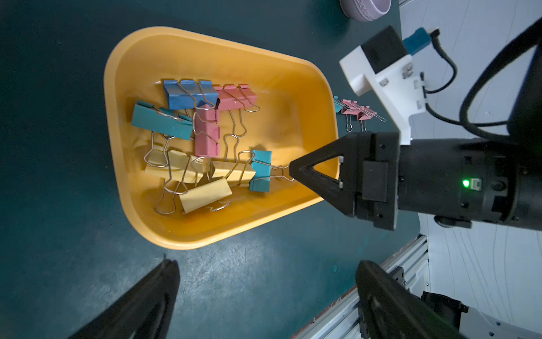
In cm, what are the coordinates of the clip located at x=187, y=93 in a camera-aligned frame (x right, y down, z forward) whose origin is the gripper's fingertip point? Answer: -8.2, -11.7, 9.6
